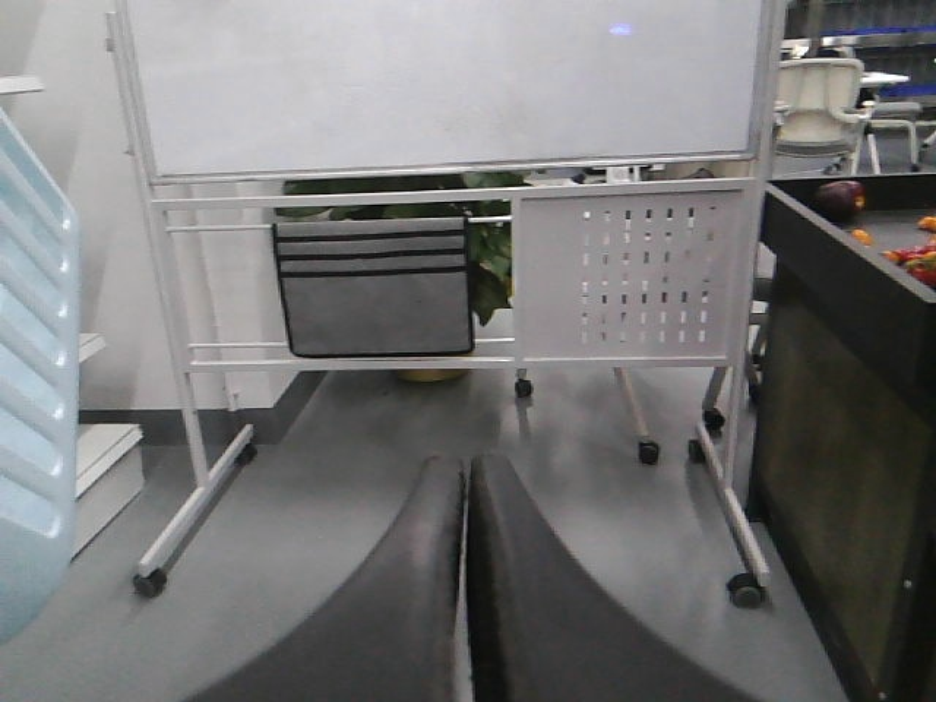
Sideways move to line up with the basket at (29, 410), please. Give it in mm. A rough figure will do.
Left by 138 millimeters.

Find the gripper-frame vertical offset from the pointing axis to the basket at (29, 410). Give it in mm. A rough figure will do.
Down by 37 millimeters.

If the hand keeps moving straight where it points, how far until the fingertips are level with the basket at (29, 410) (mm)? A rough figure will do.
109 millimeters.

